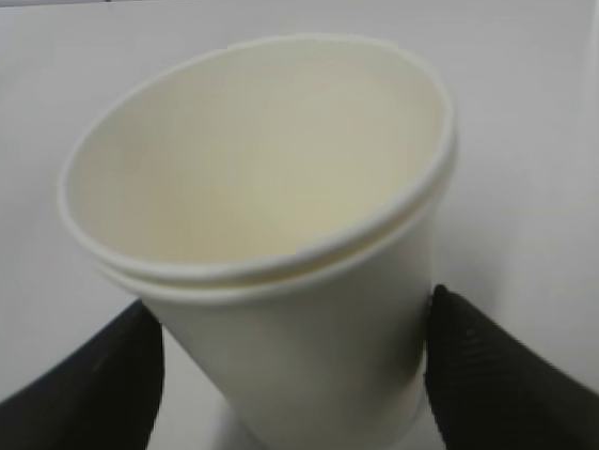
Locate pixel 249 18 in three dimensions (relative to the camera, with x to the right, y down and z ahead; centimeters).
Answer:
(-3.6, -14.9, 37.9)

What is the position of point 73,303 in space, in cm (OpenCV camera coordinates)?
(-8.6, 3.0, 20.2)

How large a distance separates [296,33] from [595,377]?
27.4 centimetres

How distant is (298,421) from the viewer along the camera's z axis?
0.379ft

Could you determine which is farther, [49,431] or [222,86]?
[222,86]

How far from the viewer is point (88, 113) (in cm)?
32.1

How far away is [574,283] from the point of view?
16.2 cm

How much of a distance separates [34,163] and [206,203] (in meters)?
0.205

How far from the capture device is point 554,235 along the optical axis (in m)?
0.177

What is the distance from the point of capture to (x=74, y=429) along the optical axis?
7.6 centimetres

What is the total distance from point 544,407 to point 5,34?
1.749ft

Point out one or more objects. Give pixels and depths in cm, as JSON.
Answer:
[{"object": "cup", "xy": [274, 227], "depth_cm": 13.5}]

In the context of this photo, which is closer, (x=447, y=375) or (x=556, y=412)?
(x=556, y=412)

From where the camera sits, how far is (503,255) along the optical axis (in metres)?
0.175

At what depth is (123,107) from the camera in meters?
0.108

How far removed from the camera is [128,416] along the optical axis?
0.097 meters

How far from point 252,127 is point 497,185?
0.117 metres
